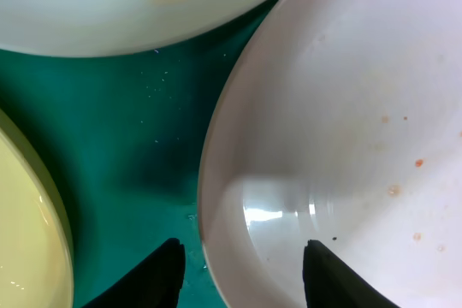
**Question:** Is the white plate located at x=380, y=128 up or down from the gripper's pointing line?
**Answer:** up

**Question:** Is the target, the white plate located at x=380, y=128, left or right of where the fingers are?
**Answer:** right

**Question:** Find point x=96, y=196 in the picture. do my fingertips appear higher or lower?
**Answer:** lower

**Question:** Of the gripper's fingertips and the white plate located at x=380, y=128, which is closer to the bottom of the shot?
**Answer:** the gripper's fingertips

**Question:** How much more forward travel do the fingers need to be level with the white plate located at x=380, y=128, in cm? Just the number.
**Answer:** 2.4

